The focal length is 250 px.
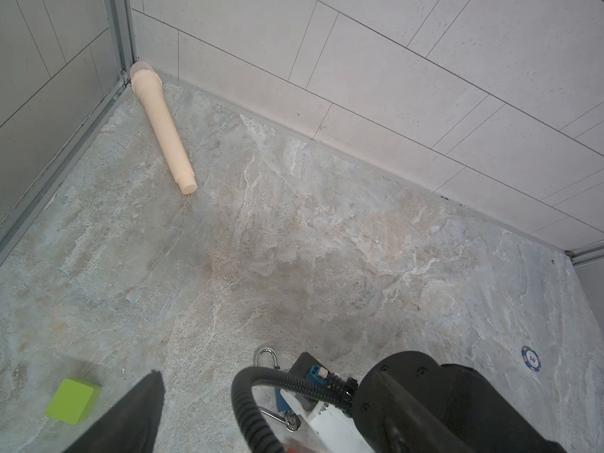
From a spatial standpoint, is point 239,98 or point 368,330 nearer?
point 368,330

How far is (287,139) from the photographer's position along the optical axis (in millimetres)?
535

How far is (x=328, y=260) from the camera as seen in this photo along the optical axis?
441 mm

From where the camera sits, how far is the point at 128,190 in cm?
34.3

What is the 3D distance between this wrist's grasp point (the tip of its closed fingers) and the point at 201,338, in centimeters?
25.1

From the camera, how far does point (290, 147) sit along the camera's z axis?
0.53 m

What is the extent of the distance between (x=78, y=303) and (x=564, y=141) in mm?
843

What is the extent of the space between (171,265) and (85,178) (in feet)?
0.57

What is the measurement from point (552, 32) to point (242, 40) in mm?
464

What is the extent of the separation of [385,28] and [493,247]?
1.664 ft

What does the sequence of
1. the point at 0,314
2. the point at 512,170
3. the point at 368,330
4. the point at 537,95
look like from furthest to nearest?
the point at 512,170
the point at 537,95
the point at 368,330
the point at 0,314

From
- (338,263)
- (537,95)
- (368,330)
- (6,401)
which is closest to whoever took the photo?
(6,401)

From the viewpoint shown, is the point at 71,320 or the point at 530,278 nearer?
the point at 71,320

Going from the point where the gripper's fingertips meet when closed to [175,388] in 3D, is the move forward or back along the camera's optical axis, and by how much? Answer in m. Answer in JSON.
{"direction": "forward", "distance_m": 0.175}

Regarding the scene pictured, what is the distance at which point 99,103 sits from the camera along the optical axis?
0.43 m

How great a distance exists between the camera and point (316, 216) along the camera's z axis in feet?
1.55

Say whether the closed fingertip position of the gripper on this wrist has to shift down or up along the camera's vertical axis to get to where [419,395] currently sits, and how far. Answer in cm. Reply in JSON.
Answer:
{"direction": "down", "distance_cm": 2.8}

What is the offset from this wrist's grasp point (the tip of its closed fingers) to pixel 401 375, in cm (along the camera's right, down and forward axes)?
(7.1, 2.5, 6.3)

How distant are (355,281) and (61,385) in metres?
0.40

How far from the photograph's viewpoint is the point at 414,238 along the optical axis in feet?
1.83

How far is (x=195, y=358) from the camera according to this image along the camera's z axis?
0.944 feet

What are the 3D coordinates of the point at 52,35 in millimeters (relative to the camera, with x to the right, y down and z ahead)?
(-341, -247, 314)

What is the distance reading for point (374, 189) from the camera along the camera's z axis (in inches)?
22.69

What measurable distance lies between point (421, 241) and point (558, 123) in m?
0.29

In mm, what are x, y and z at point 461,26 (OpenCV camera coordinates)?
(233, -277, 434)

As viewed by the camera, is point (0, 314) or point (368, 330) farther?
point (368, 330)

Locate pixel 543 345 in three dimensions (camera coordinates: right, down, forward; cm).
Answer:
(47.3, 22.4, 56.8)
